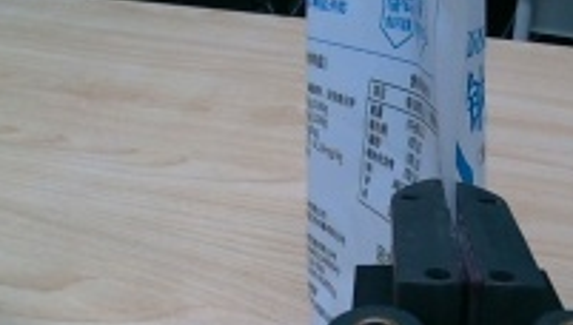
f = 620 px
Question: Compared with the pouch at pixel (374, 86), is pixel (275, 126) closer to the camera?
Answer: no

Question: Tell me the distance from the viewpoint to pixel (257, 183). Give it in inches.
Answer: Close to 13 in.

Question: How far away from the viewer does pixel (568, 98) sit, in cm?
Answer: About 37 cm.

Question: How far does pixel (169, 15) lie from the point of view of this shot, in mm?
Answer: It's 570 mm away.

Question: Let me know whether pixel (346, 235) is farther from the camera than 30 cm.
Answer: no

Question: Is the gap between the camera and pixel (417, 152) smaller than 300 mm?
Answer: yes

